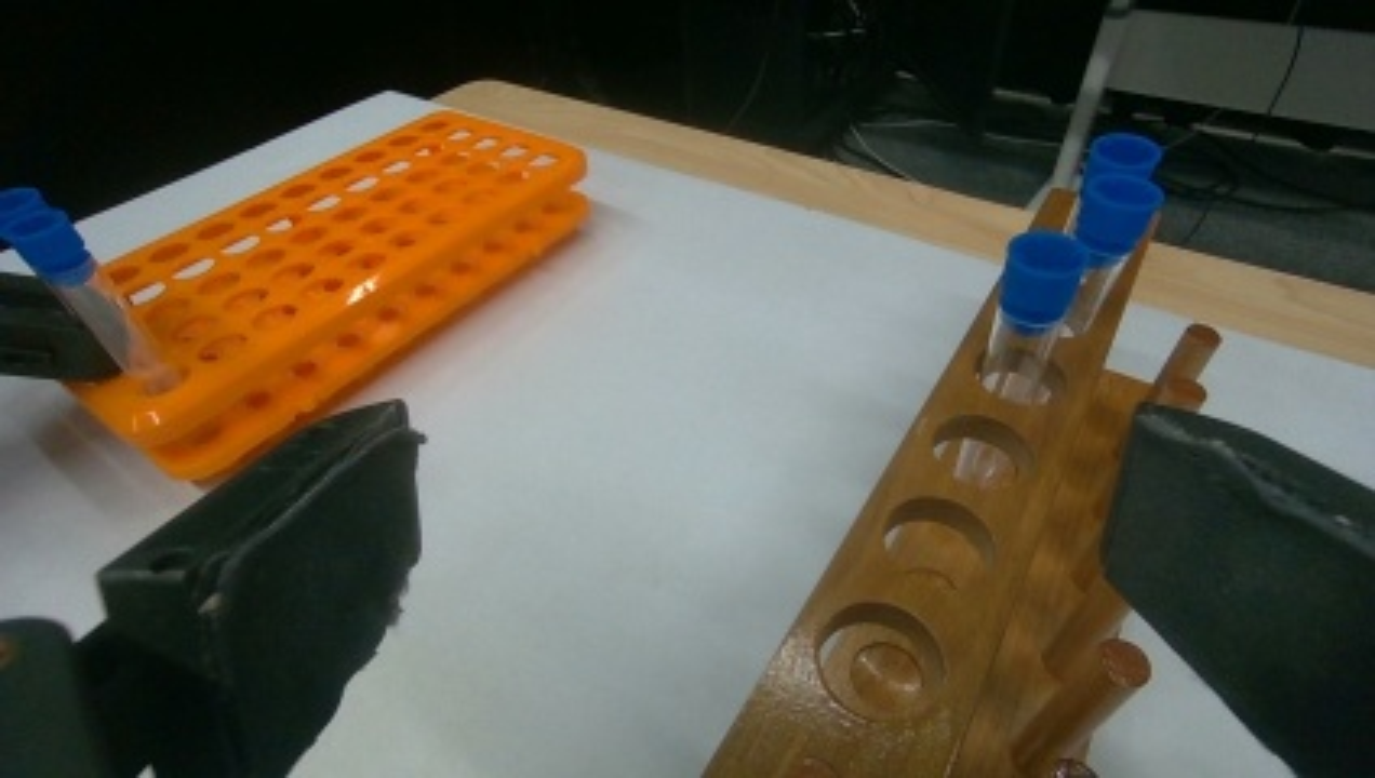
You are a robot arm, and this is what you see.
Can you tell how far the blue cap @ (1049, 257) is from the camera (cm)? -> 15.4 centimeters.
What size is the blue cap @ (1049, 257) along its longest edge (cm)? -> 2.1 centimeters.
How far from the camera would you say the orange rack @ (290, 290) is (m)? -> 0.298 meters.
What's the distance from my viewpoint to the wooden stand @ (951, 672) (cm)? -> 12.7 centimeters.
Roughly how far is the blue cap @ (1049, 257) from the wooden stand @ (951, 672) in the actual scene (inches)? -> 3.6 inches.
